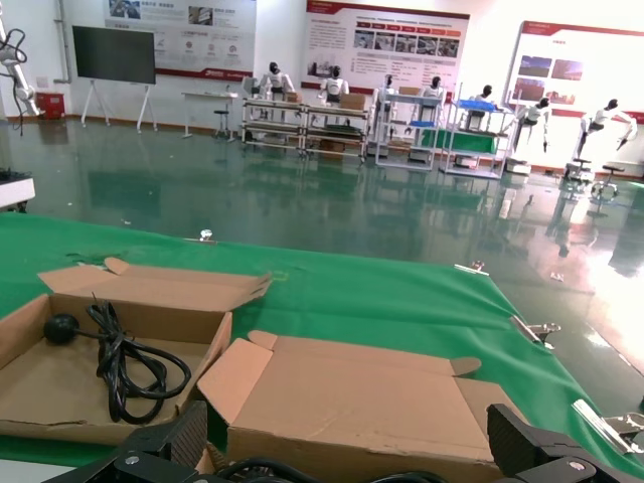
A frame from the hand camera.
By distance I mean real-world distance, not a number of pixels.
Tell me the distance between the point at (361, 316) and the point at (554, 67).
=> about 7.24 m
Tell me the distance between the point at (166, 197) and the point at (521, 38).
=> about 5.89 m
Tell me the distance between the point at (13, 191) and the point at (325, 191).
=> about 3.05 m
What's the range from the camera to the point at (361, 316)?
=> about 0.64 m
